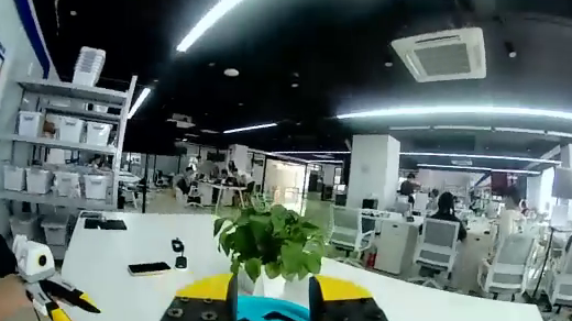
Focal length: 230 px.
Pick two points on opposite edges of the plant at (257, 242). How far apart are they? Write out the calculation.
Real span ≈ 32.9 cm
Edges: (219, 244), (323, 241)
Span in the image = √((323 - 219)² + (244 - 241)²) = 104 px
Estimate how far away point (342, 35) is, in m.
2.10
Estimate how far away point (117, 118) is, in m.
2.76
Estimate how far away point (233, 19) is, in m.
2.10
